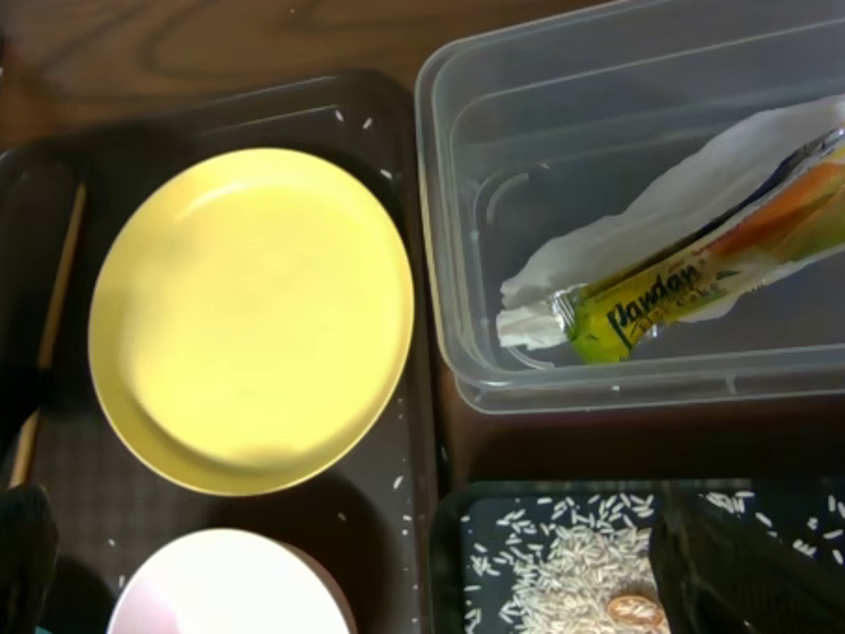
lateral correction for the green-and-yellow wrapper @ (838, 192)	right
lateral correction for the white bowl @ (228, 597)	left
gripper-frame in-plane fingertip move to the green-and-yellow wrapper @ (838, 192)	right: 7.3 in, up: 0.8 in
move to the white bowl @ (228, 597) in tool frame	left: 2.4 in, down: 7.3 in, forward: 5.8 in
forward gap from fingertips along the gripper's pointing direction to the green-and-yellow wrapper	6.1 in
